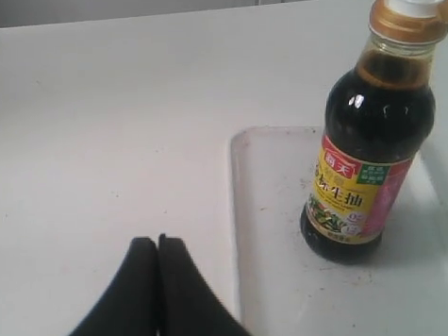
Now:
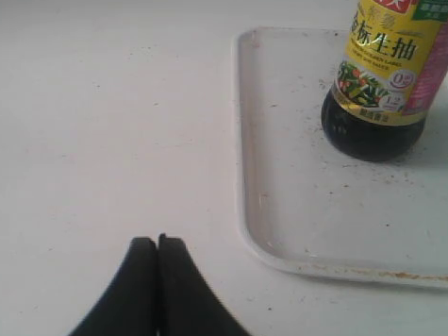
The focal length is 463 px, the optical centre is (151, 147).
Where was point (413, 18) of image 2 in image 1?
[357, 182]
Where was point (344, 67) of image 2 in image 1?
[313, 199]
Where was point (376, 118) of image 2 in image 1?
[340, 239]
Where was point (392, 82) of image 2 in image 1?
[349, 218]
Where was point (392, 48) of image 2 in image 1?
[345, 198]
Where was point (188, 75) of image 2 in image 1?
[190, 179]
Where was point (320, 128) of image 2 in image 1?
[300, 232]
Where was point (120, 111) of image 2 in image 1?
[136, 222]
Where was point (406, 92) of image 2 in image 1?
[361, 224]
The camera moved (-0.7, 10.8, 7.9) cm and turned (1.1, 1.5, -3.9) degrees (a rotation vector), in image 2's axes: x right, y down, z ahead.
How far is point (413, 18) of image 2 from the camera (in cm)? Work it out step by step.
Match in image 1: (357, 182)
Lens distortion: small
With the camera's turn undone = (357, 182) rotated by (-1.1, -1.5, 3.9) degrees = (340, 204)
Shift in y = 204 - 18 = 186 px
Pixels from centre = 204 - 147 = 57 px
Depth = (focal length × move down - pixels from centre × move ahead) / shift = (463 × 10.8 - 57 × 7.9) / 186 = (5000.4 - 450.3) / 186 = 4550.1 / 186 = 24.5 cm
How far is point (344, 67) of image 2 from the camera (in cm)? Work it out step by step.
Match in image 1: (313, 199)
Lens distortion: small
With the camera's turn undone = (313, 199) rotated by (-1.1, -1.5, 3.9) degrees = (296, 218)
Shift in y = 218 - 67 = 151 px
Pixels from centre = 218 - 147 = 71 px
Depth = (focal length × move down - pixels from centre × move ahead) / shift = (463 × 10.8 - 71 × 7.9) / 151 = (5000.4 - 560.9) / 151 = 4439.5 / 151 = 29.4 cm
